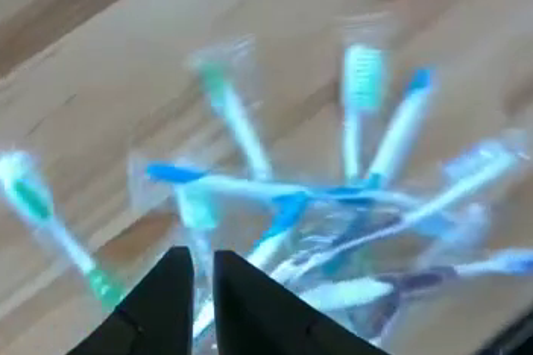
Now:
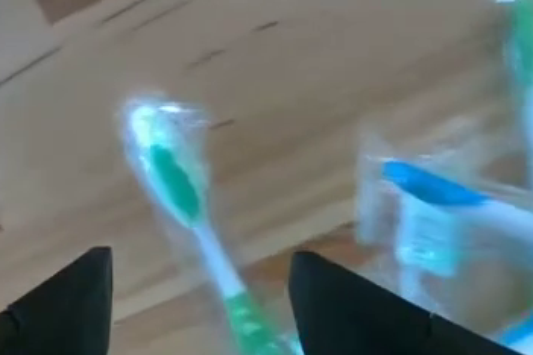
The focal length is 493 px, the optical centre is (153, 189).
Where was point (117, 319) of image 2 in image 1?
[16, 304]
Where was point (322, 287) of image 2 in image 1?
on the gripper
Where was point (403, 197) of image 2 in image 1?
[173, 186]
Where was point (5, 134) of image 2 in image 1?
out of view
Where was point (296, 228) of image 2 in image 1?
[119, 218]
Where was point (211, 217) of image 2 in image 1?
[63, 223]
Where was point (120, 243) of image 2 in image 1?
[7, 250]
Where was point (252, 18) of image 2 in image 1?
[59, 99]
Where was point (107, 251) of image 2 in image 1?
on the gripper
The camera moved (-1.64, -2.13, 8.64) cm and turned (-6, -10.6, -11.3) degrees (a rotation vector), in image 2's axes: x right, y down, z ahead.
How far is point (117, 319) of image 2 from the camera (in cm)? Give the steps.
In image 1: (16, 304)
Lens distortion: small
Without the rotation = (16, 304) rotated by (6, 10.6, 11.3) degrees = (98, 229)
Disparity in y = 229 - 319 = -90 px
Pixels from centre = 229 - 189 = 40 px
Depth = (focal length × move down - pixels from centre × move ahead) / disparity = (493 × (-2.13) - 40 × 8.64) / (-90) = (-1050.09 - 345.6) / (-90) = -1395.69 / (-90) = 15.5 cm
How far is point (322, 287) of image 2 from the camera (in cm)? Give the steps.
In image 1: it moves with the camera, so can't triangulate
Depth by eye ≈ 8.4 cm
